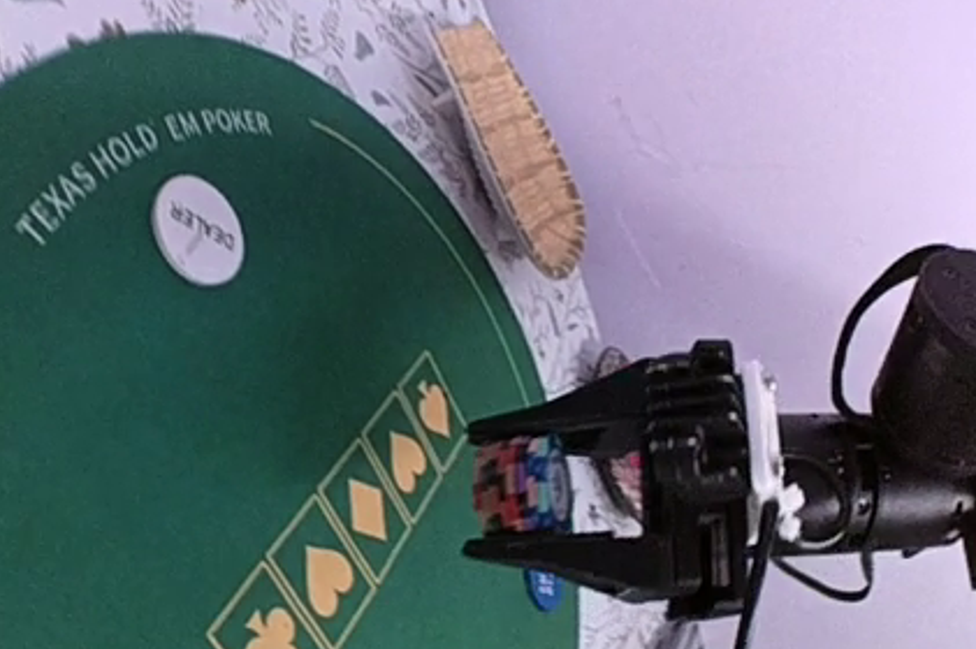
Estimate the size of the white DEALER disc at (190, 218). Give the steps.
True size: about 4.7 cm
Edges: (169, 182), (226, 281)
Size in the image = sqrt((226 - 169)^2 + (281 - 182)^2) = 114 px
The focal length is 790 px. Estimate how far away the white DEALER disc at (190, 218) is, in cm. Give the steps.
Distance from the camera = focal length * true size / size in the image = 790 * 4.7 / 114 = 32.6 cm
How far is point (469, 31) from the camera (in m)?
0.576
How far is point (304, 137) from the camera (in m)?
0.400
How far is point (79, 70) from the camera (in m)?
0.284
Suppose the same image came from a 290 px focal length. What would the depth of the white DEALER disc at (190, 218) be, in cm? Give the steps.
Distance from the camera = focal length * true size / size in the image = 290 * 4.7 / 114 = 12.0 cm
